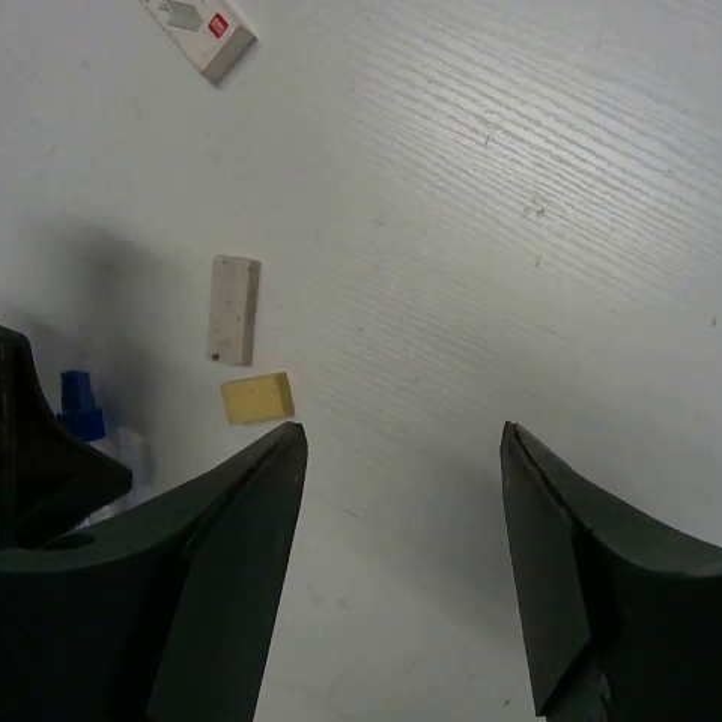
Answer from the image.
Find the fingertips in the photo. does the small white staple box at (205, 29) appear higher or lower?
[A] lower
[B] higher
[B]
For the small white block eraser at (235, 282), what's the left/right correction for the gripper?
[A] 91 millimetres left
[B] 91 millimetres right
[A]
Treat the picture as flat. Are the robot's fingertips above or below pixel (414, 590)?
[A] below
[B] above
[B]
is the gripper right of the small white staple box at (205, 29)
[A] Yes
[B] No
[A]
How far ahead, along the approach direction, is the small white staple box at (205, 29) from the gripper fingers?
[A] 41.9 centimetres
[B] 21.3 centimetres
[B]
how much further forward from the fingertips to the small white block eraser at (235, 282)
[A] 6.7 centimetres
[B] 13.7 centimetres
[B]
